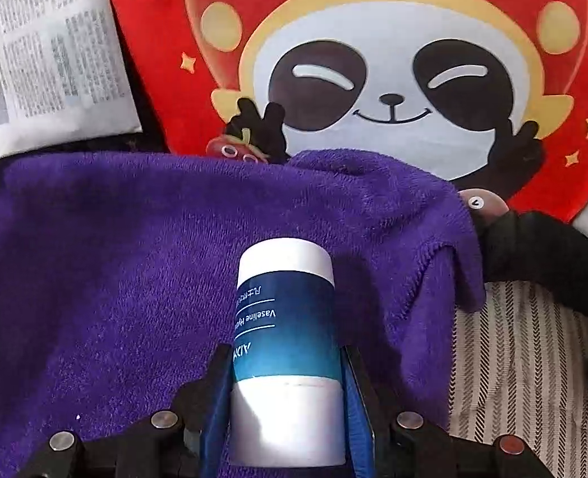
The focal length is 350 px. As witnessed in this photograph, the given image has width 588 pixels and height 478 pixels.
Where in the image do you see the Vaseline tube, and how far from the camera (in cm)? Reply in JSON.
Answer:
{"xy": [286, 334], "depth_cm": 9.9}

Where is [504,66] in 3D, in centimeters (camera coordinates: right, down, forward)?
(7.3, -6.2, 9.4)

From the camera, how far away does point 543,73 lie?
0.090 meters

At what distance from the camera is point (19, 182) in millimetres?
177

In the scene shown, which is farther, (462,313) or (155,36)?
(462,313)

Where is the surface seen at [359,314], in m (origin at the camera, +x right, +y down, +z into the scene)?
(0.027, 0.030, 0.136)

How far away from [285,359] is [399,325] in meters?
0.053

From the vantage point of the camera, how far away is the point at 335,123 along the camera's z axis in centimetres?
13.2

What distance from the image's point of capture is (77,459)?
54mm

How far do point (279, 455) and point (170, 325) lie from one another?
8.1 centimetres

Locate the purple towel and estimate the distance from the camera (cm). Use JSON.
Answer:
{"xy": [101, 277], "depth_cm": 15.5}

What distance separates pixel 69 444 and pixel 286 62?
137 mm

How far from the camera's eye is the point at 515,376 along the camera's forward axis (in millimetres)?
122

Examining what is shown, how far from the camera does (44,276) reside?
0.518 feet

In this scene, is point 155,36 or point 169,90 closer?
point 155,36

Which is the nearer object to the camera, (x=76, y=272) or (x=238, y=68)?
(x=238, y=68)

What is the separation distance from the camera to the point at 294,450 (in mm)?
80

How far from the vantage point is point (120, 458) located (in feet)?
0.185

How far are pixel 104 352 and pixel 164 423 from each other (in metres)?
0.083
